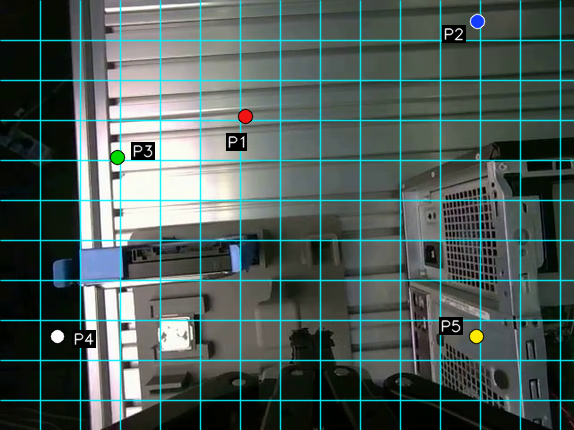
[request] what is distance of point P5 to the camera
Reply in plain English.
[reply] Measured from the camera, point P5 is 24.2 centimeters away.
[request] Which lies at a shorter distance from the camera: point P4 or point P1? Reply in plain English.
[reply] In the comparison between point P4 and point P1, the closer to the camera is point P1.
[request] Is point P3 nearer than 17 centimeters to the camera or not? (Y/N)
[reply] N
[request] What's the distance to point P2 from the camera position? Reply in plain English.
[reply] In camera coordinates, point P2 has a depth of 38.7 centimeters.
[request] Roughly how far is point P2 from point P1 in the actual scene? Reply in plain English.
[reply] Going straight from point P2 to point P1 covers 27.7 centimeters.
